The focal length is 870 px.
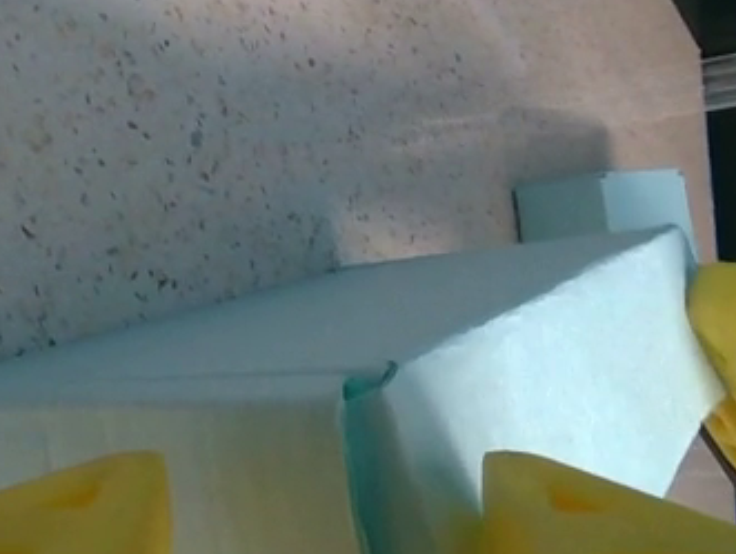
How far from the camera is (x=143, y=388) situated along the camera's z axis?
0.356 ft

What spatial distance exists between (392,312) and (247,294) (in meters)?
0.096

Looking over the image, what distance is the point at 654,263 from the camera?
185 millimetres

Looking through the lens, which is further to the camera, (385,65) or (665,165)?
(665,165)

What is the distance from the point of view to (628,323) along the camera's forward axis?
163 millimetres

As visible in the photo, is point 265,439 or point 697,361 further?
point 697,361

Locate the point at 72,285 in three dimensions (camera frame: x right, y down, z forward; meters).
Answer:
(-0.063, 0.002, 0.182)

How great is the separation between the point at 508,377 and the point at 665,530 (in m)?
0.040

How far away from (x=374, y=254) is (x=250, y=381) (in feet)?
0.626

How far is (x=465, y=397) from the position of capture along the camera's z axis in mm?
104

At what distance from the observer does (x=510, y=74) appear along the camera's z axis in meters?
0.408

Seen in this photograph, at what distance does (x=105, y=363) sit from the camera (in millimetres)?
136

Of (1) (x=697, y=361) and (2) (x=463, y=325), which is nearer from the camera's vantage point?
(2) (x=463, y=325)

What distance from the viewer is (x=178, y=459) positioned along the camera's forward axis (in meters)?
0.100

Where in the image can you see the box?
(541, 339)

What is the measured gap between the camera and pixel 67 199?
7.17 inches

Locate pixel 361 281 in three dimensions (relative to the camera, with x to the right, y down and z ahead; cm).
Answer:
(-0.2, 0.1, 21.1)

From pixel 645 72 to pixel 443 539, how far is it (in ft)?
1.983
